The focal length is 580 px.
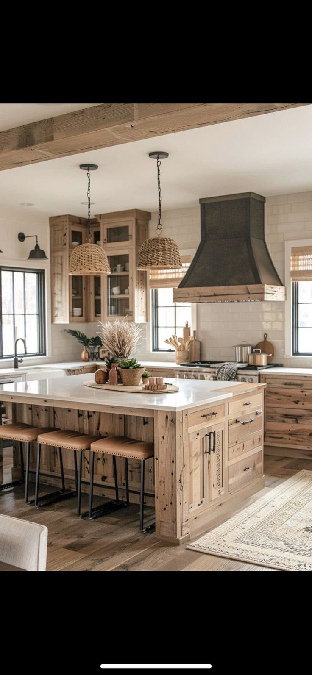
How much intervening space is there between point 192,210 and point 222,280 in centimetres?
142

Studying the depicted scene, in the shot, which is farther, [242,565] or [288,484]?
[288,484]

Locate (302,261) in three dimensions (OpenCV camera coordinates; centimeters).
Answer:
(166, -86, 654)

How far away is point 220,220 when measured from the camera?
6.50m

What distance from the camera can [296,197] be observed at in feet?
21.4

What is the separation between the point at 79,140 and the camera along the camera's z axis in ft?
11.5

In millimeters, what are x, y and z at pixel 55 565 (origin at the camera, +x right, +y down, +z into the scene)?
(-575, 1311, 3324)

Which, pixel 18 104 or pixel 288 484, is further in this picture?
pixel 288 484

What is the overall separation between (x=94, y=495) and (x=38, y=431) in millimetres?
701

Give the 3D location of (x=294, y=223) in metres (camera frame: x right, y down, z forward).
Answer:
(1.58, -1.30, 6.58)

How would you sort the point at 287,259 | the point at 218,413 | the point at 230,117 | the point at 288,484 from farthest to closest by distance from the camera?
the point at 287,259 → the point at 288,484 → the point at 218,413 → the point at 230,117

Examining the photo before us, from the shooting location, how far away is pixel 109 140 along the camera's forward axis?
3469 mm

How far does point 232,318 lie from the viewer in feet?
23.3

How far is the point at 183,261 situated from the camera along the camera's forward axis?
7.40 m

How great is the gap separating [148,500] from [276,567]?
130cm

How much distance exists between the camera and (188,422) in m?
3.74

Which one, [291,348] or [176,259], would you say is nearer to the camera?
[176,259]

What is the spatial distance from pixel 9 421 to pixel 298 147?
4250 millimetres

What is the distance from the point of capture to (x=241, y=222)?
251 inches

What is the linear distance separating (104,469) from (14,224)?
394 cm

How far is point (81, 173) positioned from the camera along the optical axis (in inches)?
215

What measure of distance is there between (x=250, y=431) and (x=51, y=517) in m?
1.68

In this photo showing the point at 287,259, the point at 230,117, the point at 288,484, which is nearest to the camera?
the point at 230,117
